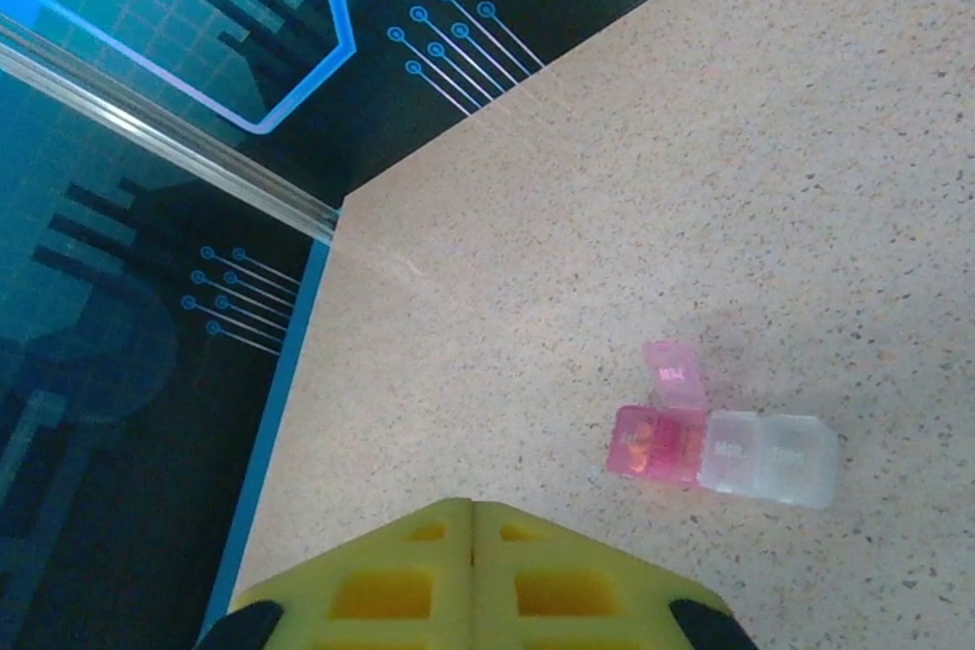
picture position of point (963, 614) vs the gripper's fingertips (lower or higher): Lower
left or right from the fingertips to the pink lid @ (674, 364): Right
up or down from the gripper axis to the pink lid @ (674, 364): Down
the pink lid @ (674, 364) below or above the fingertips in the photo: Above
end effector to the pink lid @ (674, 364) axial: 213 mm
